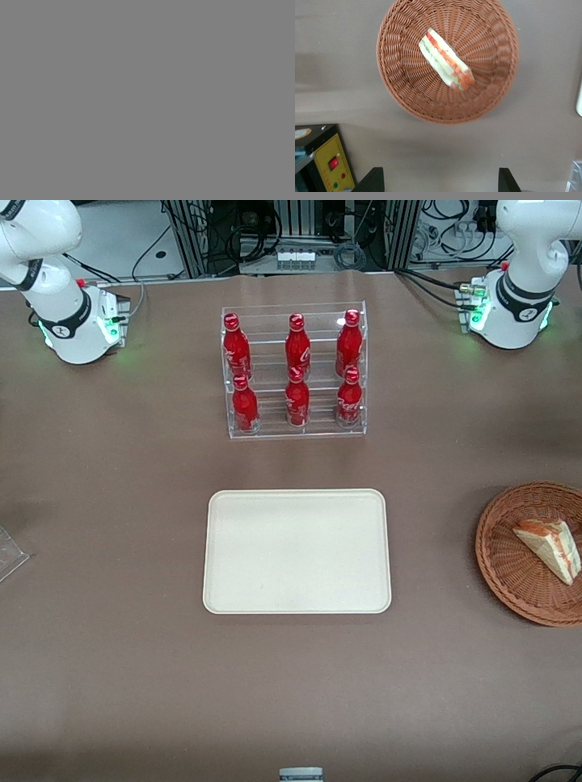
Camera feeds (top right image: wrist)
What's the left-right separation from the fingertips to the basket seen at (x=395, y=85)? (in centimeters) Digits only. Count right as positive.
-12.5

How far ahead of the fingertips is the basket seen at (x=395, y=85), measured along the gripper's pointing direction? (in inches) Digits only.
11.4

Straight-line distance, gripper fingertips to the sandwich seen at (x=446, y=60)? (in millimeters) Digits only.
252

